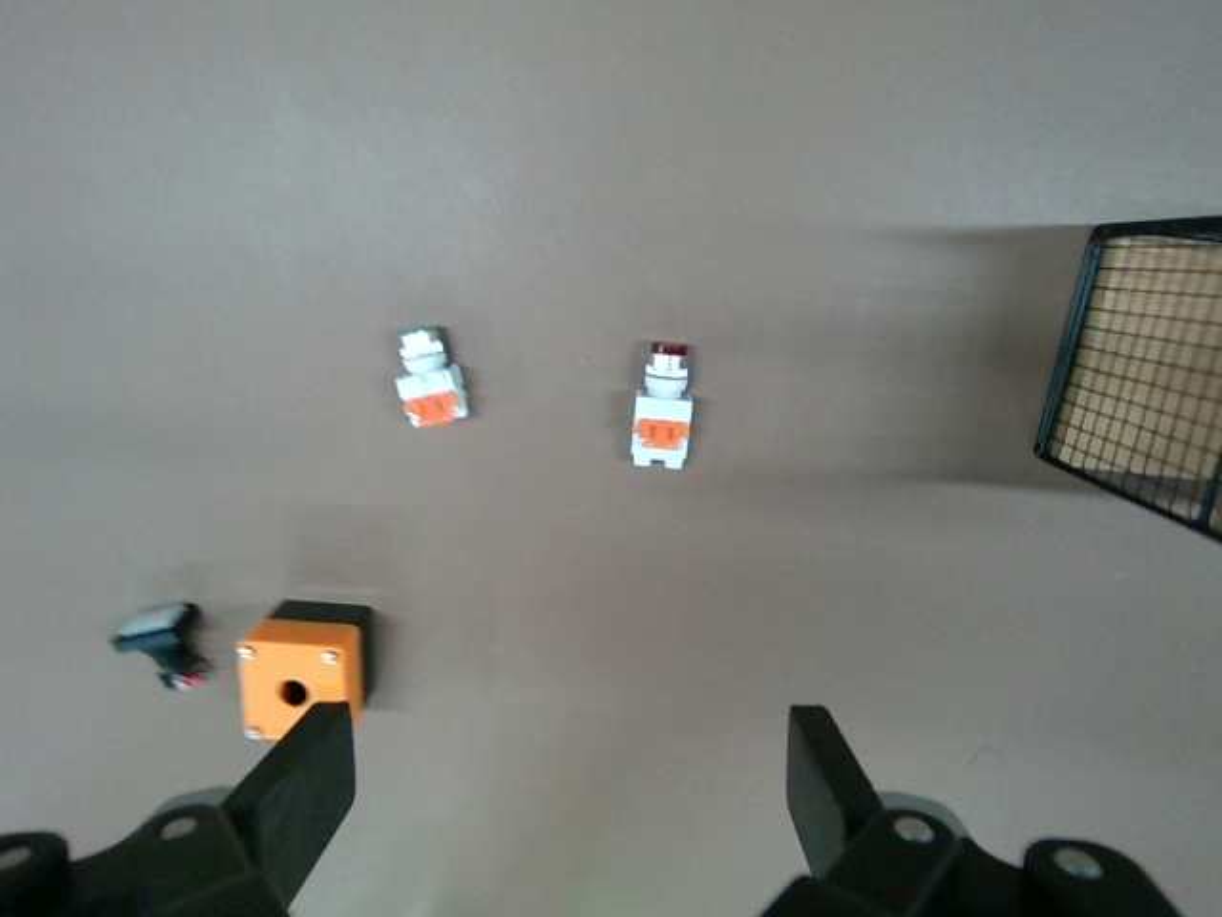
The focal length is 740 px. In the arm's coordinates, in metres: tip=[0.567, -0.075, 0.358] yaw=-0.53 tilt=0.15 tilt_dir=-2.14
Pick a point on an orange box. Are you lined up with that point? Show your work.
Orange box: pixel (300, 669)
Going straight down, the gripper lands at: (605, 430)
Error right in the image ≈ -0.210 m
Error up in the image ≈ -0.151 m
Image right, in the arm's axes = (cos(yaw), sin(yaw)) = (cos(-0.53), sin(-0.53)) = (0.863, -0.506)
Image up, in the arm's axes = (-sin(yaw), cos(yaw)) = (0.506, 0.863)
Move = error right × image right + error up × image up = -0.210 × (0.863, -0.506) + (-0.151) × (0.506, 0.863) = (-0.258, -0.024) m
Goal = tip + move = (0.567, -0.075) + (-0.258, -0.024) = (0.309, -0.099) m
Length of the move = √((-0.258)² + (-0.024)²) = 0.259 m
Lined up (within 0.02 m)? 0.259 ≥ 0.02, so no
